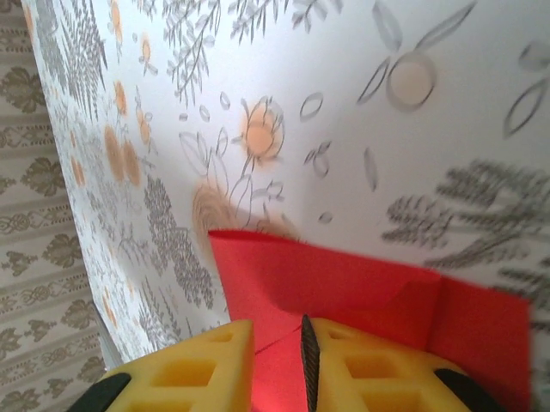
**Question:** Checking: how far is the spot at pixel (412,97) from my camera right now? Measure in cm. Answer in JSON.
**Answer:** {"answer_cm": 6.0}

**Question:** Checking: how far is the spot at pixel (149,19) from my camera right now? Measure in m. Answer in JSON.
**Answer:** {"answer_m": 0.140}

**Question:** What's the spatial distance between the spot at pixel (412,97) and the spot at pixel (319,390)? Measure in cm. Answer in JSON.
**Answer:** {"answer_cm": 6.5}

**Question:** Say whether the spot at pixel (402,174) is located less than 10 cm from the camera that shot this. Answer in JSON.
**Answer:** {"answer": true}

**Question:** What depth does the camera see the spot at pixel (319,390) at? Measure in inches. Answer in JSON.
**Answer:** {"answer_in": 3.0}

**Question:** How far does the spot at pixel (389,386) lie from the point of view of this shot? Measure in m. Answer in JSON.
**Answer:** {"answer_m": 0.058}

